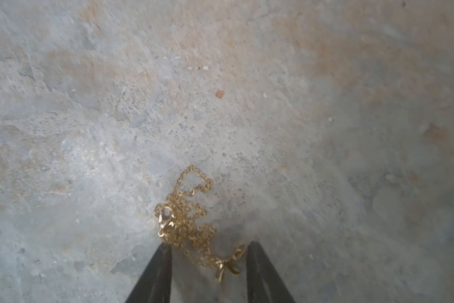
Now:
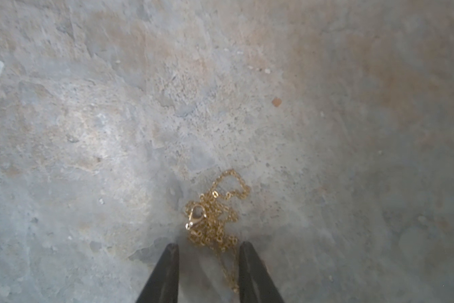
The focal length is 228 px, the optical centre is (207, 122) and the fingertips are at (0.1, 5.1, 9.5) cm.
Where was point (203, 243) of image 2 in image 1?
[177, 243]
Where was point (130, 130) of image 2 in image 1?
[93, 149]
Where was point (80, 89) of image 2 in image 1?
[45, 121]
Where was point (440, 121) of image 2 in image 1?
[382, 76]
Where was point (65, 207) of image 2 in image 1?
[47, 233]
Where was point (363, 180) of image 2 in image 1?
[320, 150]
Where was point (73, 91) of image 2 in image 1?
[39, 124]
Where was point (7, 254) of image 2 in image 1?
[2, 288]
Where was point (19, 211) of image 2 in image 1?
[7, 244]
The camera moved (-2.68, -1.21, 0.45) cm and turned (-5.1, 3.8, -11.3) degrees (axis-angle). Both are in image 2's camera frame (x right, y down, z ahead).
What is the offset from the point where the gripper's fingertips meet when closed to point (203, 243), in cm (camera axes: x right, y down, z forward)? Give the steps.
Match in image 1: (177, 243)
Lens distortion: small
Corrected for the turn = (177, 243) rotated by (5.1, -3.8, 11.3) degrees = (142, 210)
Shift in x = 142 - 203 = -61 px
Pixels from centre = 142 - 207 = -65 px
Depth = (focal length * move right - pixels from centre * move ahead) / shift = (228 * (-2.68) - (-65) * 0.45) / (-61) = (-611.04 - (-29.25)) / (-61) = -581.79 / (-61) = 9.5 cm
Right of the camera: about -0.2 cm
Down from the camera: about 4.7 cm
From the fingertips = (right, down, depth) - fingertips = (-0.2, 4.7, 9.5) - (0.1, 5.1, 9.5) = (-0.3, -0.4, 0.0) cm
Is that point where the fingertips would close? yes
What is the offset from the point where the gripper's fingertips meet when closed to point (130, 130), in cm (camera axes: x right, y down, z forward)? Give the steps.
Match in image 1: (93, 149)
Lens distortion: small
Corrected for the turn = (93, 149) rotated by (5.1, -3.8, 11.3) degrees = (73, 104)
Shift in x = 73 - 130 = -57 px
Pixels from centre = 73 - 207 = -134 px
Depth = (focal length * move right - pixels from centre * move ahead) / shift = (228 * (-2.68) - (-134) * 0.45) / (-57) = (-611.04 - (-60.3)) / (-57) = -550.74 / (-57) = 9.7 cm
Right of the camera = (x - centre x) * depth / focal length = (130 - 207) * 9.7 / 228 = -3.3 cm
Down from the camera = (y - centre y) * depth / focal length = (130 - 122) * 9.7 / 228 = 0.3 cm
From the fingertips = (right, down, depth) - fingertips = (-3.3, 0.3, 9.7) - (0.1, 5.1, 9.5) = (-3.4, -4.8, 0.2) cm
Is that point where the fingertips would close? no
